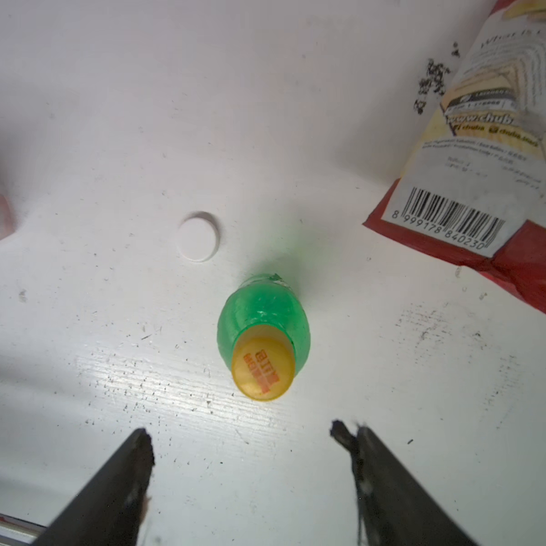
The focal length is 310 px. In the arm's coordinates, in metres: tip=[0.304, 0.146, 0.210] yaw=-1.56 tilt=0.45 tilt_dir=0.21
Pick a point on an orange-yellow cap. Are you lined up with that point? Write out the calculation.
Orange-yellow cap: at (262, 361)
Where the gripper would land: (263, 388)
Gap right in the image ~ -0.001 m
Gap up in the image ~ 0.011 m
Image right, in the arm's axes = (cos(yaw), sin(yaw)) = (cos(-1.56), sin(-1.56)) = (0.011, -1.000)
Image up, in the arm's axes = (-sin(yaw), cos(yaw)) = (1.000, 0.011)
Move = gap right * image right + gap up * image up = -0.001 * (0.011, -1.000) + 0.011 * (1.000, 0.011) = (0.011, 0.001) m
New position = tip + move = (0.304, 0.146) + (0.011, 0.001) = (0.315, 0.147) m
Distance to move = sqrt(0.011**2 + 0.001**2) = 0.011 m
Lined up (within 0.02 m)? 0.011 < 0.02, so yes
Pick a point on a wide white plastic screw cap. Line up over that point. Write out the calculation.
Wide white plastic screw cap: at (198, 234)
Where the gripper would land: (263, 388)
Gap right in the image ~ -0.071 m
Gap up in the image ~ 0.077 m
Image right, in the arm's axes = (cos(yaw), sin(yaw)) = (cos(-1.56), sin(-1.56)) = (0.011, -1.000)
Image up, in the arm's axes = (-sin(yaw), cos(yaw)) = (1.000, 0.011)
Move = gap right * image right + gap up * image up = -0.071 * (0.011, -1.000) + 0.077 * (1.000, 0.011) = (0.076, 0.072) m
New position = tip + move = (0.304, 0.146) + (0.076, 0.072) = (0.380, 0.218) m
Distance to move = sqrt(0.076**2 + 0.072**2) = 0.105 m
Lined up to begin with (within 0.02 m)? 0.105 >= 0.02, so no
